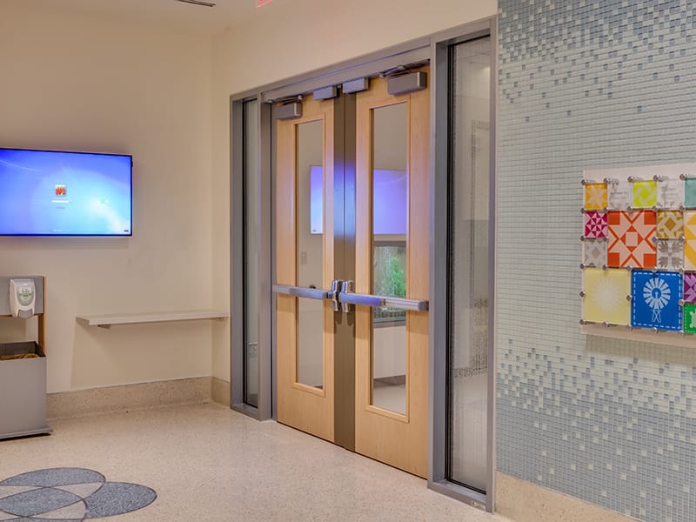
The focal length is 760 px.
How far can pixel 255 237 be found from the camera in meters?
5.76

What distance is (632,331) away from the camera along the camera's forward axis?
9.89 ft

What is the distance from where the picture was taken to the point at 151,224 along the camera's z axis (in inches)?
234

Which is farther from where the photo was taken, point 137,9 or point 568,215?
point 137,9

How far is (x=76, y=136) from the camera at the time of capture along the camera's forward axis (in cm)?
559

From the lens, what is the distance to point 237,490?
13.4ft

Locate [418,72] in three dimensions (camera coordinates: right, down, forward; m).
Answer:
(0.38, -1.04, 4.16)

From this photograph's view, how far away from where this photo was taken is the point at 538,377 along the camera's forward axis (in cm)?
341

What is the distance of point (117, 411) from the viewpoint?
5794 millimetres

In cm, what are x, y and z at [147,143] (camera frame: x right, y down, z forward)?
(-156, -91, 590)

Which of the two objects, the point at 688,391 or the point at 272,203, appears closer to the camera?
the point at 688,391

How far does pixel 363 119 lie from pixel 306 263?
112 centimetres

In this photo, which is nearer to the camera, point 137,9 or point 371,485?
point 371,485

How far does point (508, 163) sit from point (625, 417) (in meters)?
1.25

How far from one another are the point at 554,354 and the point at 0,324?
12.6ft

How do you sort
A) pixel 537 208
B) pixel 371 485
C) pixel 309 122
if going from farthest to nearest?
pixel 309 122 → pixel 371 485 → pixel 537 208

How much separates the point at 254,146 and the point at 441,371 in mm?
2567

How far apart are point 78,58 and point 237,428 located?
2928 millimetres

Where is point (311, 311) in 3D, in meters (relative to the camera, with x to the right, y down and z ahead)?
(-0.25, 0.34, 5.18)

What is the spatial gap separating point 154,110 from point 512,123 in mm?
3353

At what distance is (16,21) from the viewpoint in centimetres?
533

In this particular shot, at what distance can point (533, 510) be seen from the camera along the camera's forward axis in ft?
11.4

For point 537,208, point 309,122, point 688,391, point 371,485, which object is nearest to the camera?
point 688,391
